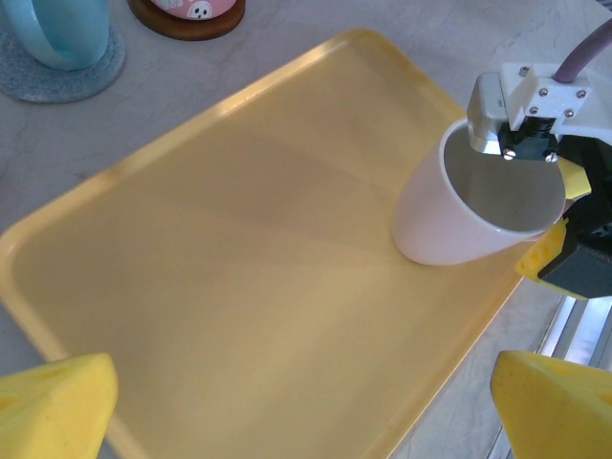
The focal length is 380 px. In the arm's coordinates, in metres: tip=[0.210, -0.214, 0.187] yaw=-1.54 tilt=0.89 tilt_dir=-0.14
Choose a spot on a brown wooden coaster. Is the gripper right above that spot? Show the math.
Brown wooden coaster: pixel (160, 21)
Where the gripper would land: (252, 387)
Offset right in the picture: about -0.094 m
Offset up in the picture: about 0.295 m
Picture right, in the arm's axes = (cos(yaw), sin(yaw)) = (cos(-1.54), sin(-1.54)) = (0.031, -1.000)
Picture up, in the arm's axes = (-sin(yaw), cos(yaw)) = (1.000, 0.031)
Move = offset right * picture right + offset up * picture up = -0.094 * (0.031, -1.000) + 0.295 * (1.000, 0.031) = (0.292, 0.103) m
New position = tip + move = (0.210, -0.214) + (0.292, 0.103) = (0.502, -0.111) m
Length of the move = sqrt(0.292^2 + 0.103^2) = 0.310 m
Lined up (within 0.02 m)? 0.310 >= 0.02, so no
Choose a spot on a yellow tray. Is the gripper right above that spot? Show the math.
Yellow tray: pixel (228, 260)
Where the gripper would land: (252, 387)
Offset right in the picture: about -0.020 m
Offset up in the picture: about 0.084 m
Picture right, in the arm's axes = (cos(yaw), sin(yaw)) = (cos(-1.54), sin(-1.54)) = (0.031, -1.000)
Picture up, in the arm's axes = (-sin(yaw), cos(yaw)) = (1.000, 0.031)
Move = offset right * picture right + offset up * picture up = -0.020 * (0.031, -1.000) + 0.084 * (1.000, 0.031) = (0.083, 0.023) m
New position = tip + move = (0.210, -0.214) + (0.083, 0.023) = (0.293, -0.191) m
Length of the move = sqrt(0.083^2 + 0.023^2) = 0.086 m
Lined up (within 0.02 m)? 0.086 >= 0.02, so no
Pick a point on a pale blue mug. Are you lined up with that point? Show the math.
Pale blue mug: pixel (62, 32)
Where the gripper would land: (252, 387)
Offset right in the picture: about -0.143 m
Offset up in the picture: about 0.224 m
Picture right, in the arm's axes = (cos(yaw), sin(yaw)) = (cos(-1.54), sin(-1.54)) = (0.031, -1.000)
Picture up, in the arm's axes = (-sin(yaw), cos(yaw)) = (1.000, 0.031)
Move = offset right * picture right + offset up * picture up = -0.143 * (0.031, -1.000) + 0.224 * (1.000, 0.031) = (0.220, 0.150) m
New position = tip + move = (0.210, -0.214) + (0.220, 0.150) = (0.430, -0.064) m
Length of the move = sqrt(0.220^2 + 0.150^2) = 0.266 m
Lined up (within 0.02 m)? 0.266 >= 0.02, so no
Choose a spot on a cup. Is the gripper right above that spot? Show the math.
Cup: pixel (464, 212)
Where the gripper would land: (252, 387)
Offset right in the picture: about 0.107 m
Offset up in the picture: about 0.087 m
Picture right, in the arm's axes = (cos(yaw), sin(yaw)) = (cos(-1.54), sin(-1.54)) = (0.031, -1.000)
Picture up, in the arm's axes = (-sin(yaw), cos(yaw)) = (1.000, 0.031)
Move = offset right * picture right + offset up * picture up = 0.107 * (0.031, -1.000) + 0.087 * (1.000, 0.031) = (0.090, -0.104) m
New position = tip + move = (0.210, -0.214) + (0.090, -0.104) = (0.300, -0.318) m
Length of the move = sqrt(0.090^2 + (-0.104)^2) = 0.138 m
Lined up (within 0.02 m)? 0.138 >= 0.02, so no
